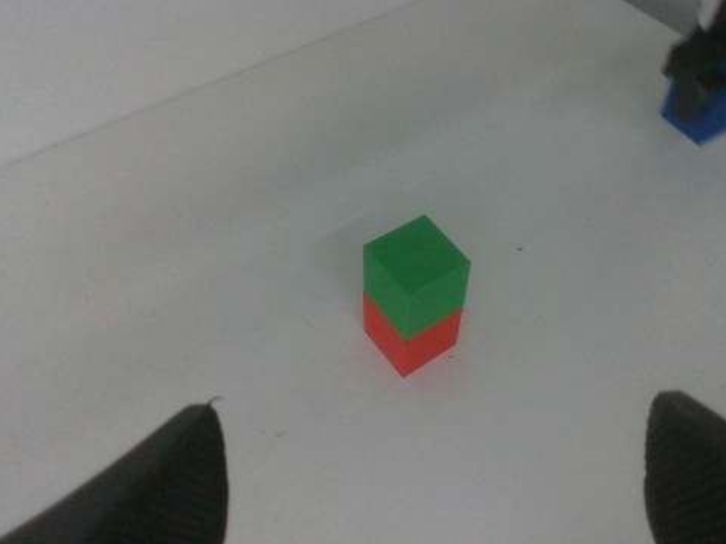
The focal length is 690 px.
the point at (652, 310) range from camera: 536mm
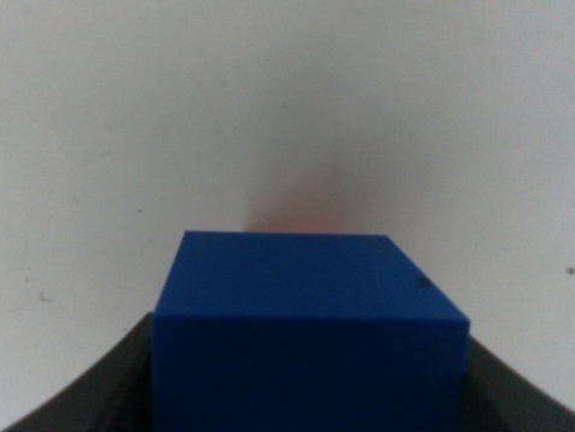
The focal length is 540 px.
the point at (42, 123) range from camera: 243mm
